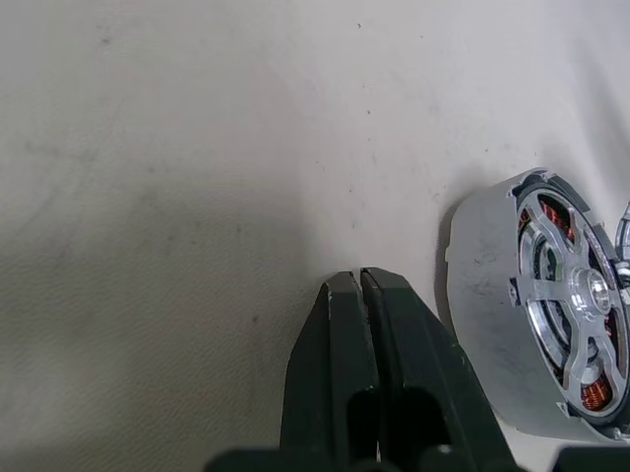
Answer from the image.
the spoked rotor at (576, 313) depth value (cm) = 12.6
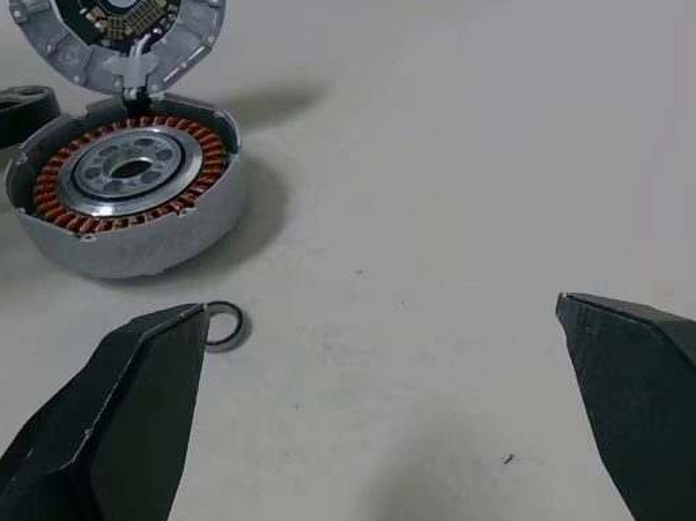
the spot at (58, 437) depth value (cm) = 5.9
